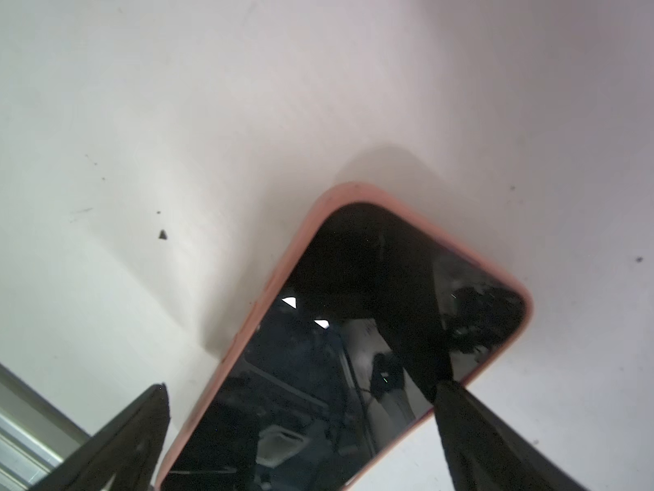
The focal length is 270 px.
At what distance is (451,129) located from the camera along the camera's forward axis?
0.244 feet

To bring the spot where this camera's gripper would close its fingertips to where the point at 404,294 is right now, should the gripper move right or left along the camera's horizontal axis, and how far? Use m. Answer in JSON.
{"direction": "right", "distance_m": 0.030}

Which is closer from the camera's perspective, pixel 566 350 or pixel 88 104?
pixel 88 104

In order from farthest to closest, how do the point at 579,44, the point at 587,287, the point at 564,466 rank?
the point at 564,466
the point at 587,287
the point at 579,44

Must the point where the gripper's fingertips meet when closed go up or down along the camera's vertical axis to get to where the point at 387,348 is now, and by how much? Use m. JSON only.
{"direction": "up", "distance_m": 0.020}

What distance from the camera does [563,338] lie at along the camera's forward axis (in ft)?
0.316

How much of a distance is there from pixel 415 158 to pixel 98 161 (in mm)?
93

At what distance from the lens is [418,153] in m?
0.077

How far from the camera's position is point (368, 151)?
0.250 ft

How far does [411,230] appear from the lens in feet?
0.239

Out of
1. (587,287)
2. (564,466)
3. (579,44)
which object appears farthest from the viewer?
(564,466)

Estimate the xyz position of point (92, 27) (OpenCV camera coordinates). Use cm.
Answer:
(-6.1, -5.3, 6.6)

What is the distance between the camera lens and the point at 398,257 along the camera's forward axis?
7.6cm

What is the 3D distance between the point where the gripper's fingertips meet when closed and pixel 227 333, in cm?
3.5

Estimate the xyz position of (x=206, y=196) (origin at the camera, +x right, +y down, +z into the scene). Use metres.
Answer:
(-0.037, -0.014, 0.081)

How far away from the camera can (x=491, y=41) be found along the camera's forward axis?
0.067 metres

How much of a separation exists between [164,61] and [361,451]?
13.5cm

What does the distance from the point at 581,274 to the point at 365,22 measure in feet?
0.297

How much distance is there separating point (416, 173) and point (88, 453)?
0.105m

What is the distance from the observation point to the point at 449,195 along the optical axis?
81 millimetres

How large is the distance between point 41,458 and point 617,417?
0.869 ft

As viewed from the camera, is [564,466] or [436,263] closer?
[436,263]

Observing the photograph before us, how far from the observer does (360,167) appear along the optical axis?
0.255 feet

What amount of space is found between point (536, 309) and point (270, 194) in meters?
0.090

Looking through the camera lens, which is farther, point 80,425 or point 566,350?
point 80,425

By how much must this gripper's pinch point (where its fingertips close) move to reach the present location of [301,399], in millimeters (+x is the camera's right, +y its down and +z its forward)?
(-1, 1, 3)

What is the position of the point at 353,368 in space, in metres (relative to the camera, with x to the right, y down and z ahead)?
(0.008, 0.037, 0.091)
